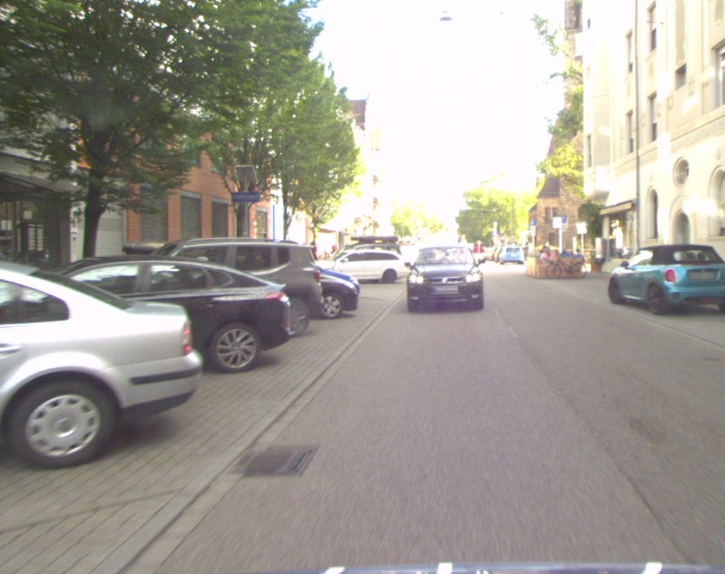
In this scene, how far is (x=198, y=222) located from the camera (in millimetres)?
31008

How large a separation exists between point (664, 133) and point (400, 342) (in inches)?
648

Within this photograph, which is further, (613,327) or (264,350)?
(613,327)

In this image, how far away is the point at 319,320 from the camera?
11058mm

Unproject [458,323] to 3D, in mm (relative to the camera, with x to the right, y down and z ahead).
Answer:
(2172, 770, 13058)

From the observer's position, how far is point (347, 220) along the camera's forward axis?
70830mm

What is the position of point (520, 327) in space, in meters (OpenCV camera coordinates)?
(3.27, 0.80, 12.07)

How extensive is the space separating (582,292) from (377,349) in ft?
35.8

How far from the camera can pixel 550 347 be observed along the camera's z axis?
9.55 metres

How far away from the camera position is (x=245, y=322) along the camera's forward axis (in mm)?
7832

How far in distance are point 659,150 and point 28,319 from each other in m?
22.8

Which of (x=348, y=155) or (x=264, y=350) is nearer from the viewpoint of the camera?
(x=264, y=350)

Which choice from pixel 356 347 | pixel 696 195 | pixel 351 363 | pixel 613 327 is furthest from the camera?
pixel 696 195

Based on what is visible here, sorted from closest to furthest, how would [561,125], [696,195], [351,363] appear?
[351,363], [696,195], [561,125]

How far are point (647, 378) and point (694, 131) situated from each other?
49.7 feet

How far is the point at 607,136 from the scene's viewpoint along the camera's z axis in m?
29.1

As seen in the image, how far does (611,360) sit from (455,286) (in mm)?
6458

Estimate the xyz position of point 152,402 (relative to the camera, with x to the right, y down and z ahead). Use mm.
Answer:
(-1486, 831, 4863)

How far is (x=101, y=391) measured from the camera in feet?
15.5

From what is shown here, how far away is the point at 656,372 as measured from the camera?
24.1 feet

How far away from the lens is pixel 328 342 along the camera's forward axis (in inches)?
438

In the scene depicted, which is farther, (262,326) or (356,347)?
(356,347)

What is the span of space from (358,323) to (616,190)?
65.5ft
